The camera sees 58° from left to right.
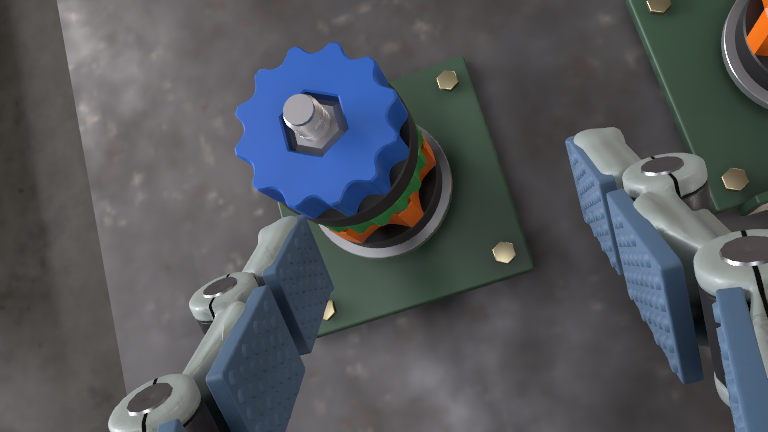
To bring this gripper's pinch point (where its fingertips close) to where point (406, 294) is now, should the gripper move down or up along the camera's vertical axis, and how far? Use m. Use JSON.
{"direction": "down", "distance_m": 0.029}

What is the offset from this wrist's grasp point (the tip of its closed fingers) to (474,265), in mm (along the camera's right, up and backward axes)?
(27, -15, -145)

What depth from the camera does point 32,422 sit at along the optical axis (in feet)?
4.568

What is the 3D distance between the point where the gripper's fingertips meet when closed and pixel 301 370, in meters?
0.045

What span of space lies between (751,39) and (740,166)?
0.056 m

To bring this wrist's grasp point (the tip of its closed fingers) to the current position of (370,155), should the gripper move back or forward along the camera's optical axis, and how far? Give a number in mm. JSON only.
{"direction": "forward", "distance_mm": 51}

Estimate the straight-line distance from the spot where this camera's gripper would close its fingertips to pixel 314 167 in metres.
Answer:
0.070

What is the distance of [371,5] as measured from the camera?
0.360 m

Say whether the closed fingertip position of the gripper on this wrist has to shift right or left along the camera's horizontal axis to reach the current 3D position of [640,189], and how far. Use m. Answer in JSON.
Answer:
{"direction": "right", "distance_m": 0.036}

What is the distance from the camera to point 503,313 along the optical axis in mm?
315

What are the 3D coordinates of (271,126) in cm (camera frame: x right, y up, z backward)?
(-3.8, 3.0, -23.1)

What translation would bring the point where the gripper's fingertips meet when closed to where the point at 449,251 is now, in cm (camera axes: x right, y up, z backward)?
(1.6, -0.9, -14.9)

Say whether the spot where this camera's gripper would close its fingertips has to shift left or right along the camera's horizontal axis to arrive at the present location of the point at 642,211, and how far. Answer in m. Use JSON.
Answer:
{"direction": "right", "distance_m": 0.033}

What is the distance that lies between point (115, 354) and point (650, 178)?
1404 millimetres

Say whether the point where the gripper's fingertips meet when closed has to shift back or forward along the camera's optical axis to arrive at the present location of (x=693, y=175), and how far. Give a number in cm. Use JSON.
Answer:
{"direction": "back", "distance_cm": 3.7}

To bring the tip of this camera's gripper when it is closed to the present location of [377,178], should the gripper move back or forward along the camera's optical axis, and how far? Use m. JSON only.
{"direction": "forward", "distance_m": 0.051}

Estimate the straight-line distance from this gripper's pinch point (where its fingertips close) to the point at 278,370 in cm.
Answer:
5.1

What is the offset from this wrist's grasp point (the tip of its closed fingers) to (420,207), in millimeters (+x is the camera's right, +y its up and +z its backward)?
(0, 11, -118)

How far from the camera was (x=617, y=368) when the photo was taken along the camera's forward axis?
0.982 feet

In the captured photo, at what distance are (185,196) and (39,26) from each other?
1456 millimetres
